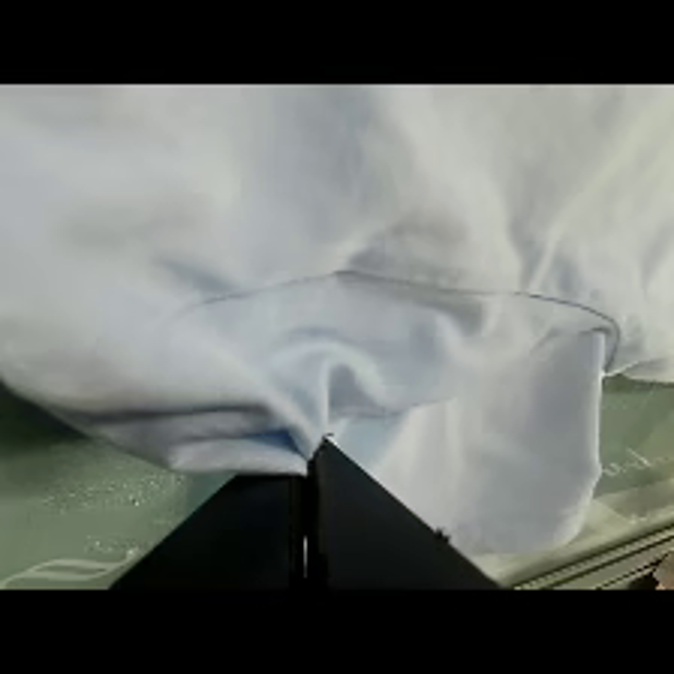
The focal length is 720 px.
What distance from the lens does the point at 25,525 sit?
15.3 centimetres
